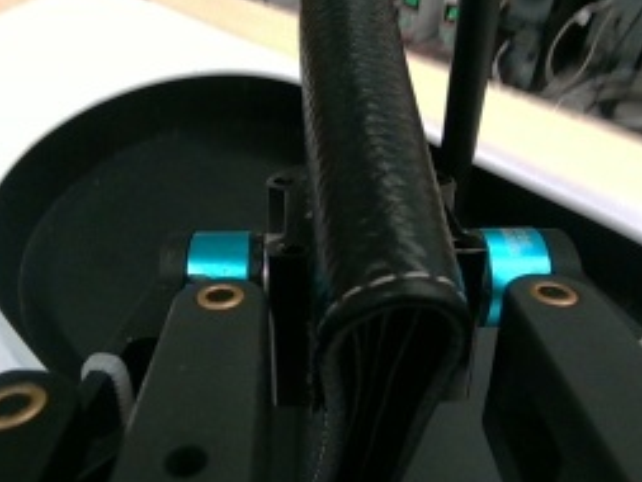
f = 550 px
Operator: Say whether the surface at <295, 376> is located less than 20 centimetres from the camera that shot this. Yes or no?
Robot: Yes.
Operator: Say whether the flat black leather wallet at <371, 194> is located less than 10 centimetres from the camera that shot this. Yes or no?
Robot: Yes.
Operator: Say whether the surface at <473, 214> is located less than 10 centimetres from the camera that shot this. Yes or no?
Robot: No.
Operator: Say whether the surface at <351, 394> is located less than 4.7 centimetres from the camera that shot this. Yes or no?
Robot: No.
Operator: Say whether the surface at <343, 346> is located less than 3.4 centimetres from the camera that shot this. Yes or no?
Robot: No.
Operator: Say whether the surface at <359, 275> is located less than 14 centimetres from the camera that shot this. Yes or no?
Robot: Yes.
